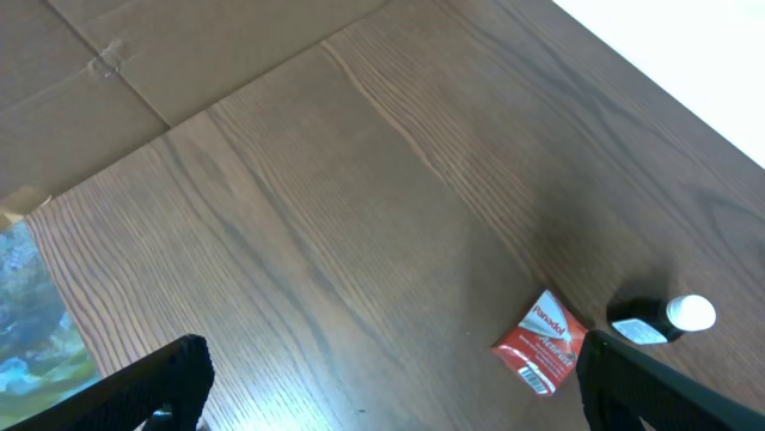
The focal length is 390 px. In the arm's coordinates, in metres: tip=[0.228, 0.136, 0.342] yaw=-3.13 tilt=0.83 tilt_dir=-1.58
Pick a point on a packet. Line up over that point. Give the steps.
Packet: at (540, 341)
Where the gripper would land: (374, 365)
Offset right in the picture ≈ 0.171 m
Offset up in the picture ≈ 0.024 m
Picture right, in the arm's axes = (cos(yaw), sin(yaw)) = (cos(-3.13), sin(-3.13)) = (-1.000, -0.012)
Picture up, in the arm's axes = (-sin(yaw), cos(yaw)) = (0.012, -1.000)
Move = offset right * picture right + offset up * picture up = 0.171 * (-1.000, -0.012) + 0.024 * (0.012, -1.000) = (-0.171, -0.026) m
New position = tip + move = (0.228, 0.136) + (-0.171, -0.026) = (0.057, 0.110) m
Length of the move = sqrt((-0.171)^2 + (-0.026)^2) = 0.173 m
Lined up before the move (within 0.02 m)? 0.173 >= 0.02, so no
